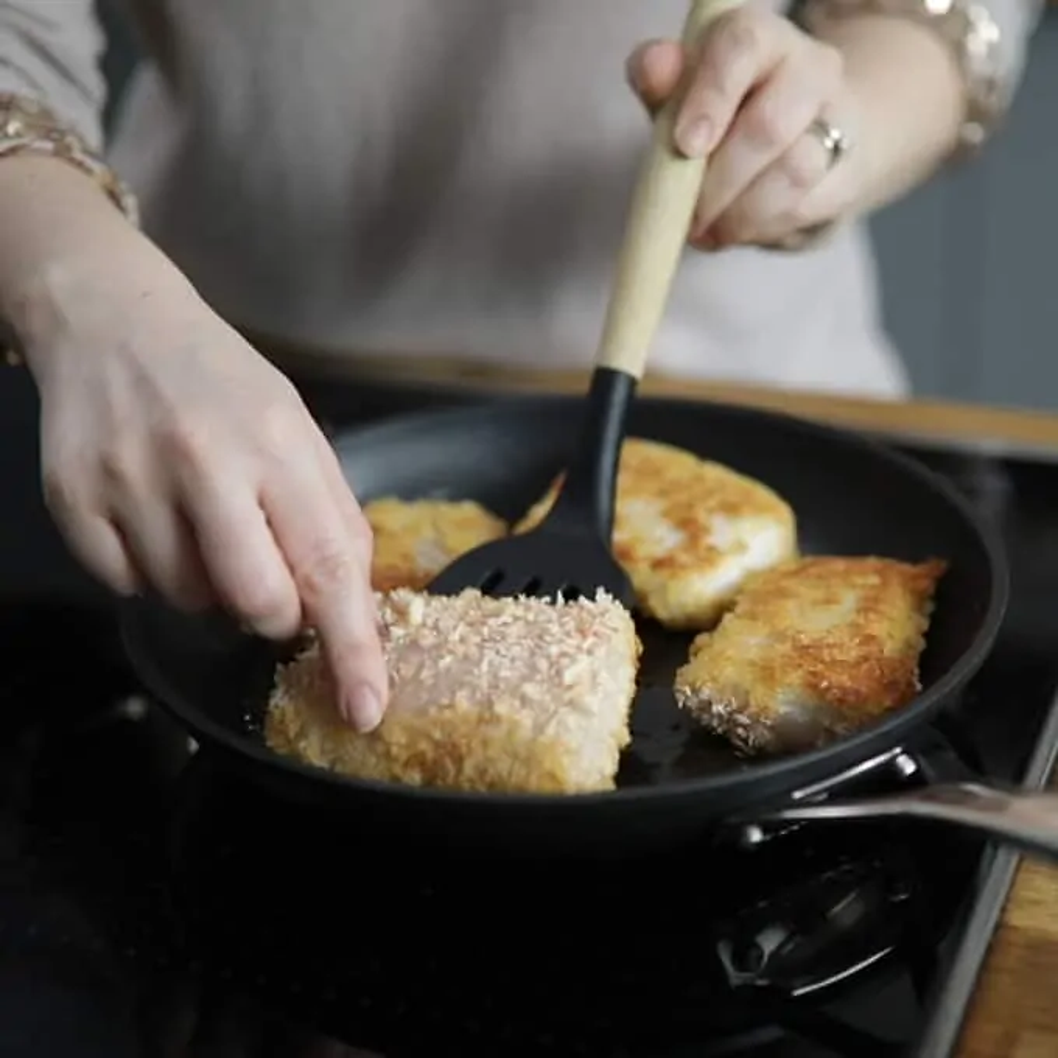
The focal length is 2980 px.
Work out how far the frying pan at pixel column 663, row 739 is from the camera's viewpoint.
(a) 0.52 m (b) 1.62 m (c) 0.29 m (d) 0.92 m
Answer:
(d)
How far from the camera would you say the breaded fish fillet at pixel column 476, row 696 is?
(a) 0.86 m (b) 0.46 m
Answer:
(a)
How long is the breaded fish fillet at pixel column 476, row 696 in actual size?
(a) 0.05 m (b) 0.11 m
Answer:
(b)
